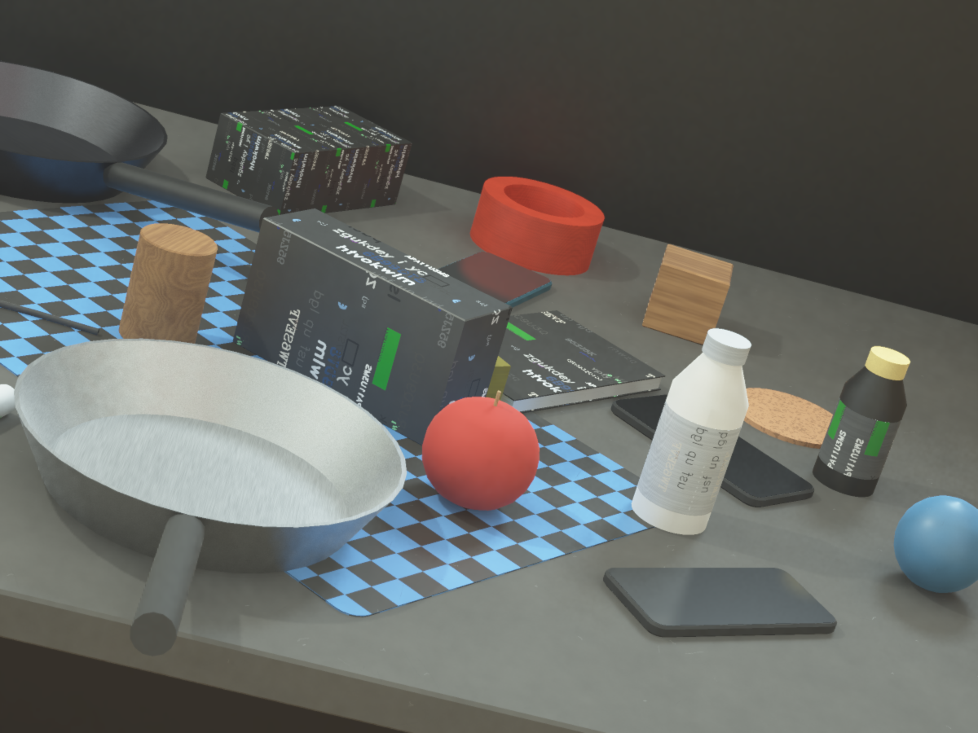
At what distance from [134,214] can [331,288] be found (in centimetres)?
30.8

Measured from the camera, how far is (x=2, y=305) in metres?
1.421

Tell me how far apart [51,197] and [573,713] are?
0.715m

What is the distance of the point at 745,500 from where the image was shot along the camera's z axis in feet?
4.806

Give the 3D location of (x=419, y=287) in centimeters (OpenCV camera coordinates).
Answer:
(-4.8, -5.4, 139.9)

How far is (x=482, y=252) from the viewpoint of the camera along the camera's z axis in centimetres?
179.3

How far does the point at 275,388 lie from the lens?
52.86 inches

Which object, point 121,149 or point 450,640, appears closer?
point 450,640

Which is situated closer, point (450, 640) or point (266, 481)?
point (450, 640)

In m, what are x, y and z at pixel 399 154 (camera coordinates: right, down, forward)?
(-0.080, -0.191, 1.844)

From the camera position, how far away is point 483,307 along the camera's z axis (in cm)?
139.8

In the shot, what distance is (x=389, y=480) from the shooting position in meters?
1.257

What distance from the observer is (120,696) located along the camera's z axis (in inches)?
86.12

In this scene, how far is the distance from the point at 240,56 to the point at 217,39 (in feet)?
0.086

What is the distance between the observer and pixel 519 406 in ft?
4.922

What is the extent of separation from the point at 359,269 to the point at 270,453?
158 millimetres

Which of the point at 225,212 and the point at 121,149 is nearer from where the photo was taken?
the point at 225,212
